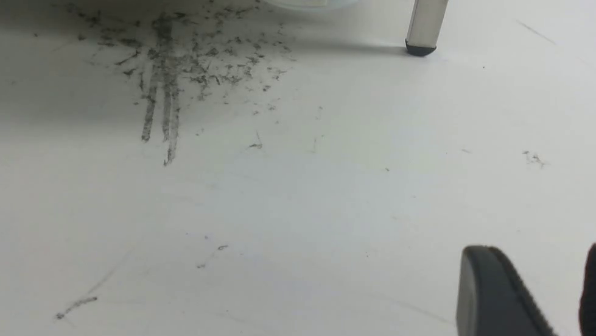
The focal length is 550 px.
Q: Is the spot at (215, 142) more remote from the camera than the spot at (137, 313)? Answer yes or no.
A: Yes.
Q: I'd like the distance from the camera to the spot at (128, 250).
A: Around 26.3 cm.
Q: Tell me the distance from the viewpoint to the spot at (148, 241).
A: Around 26.8 cm.
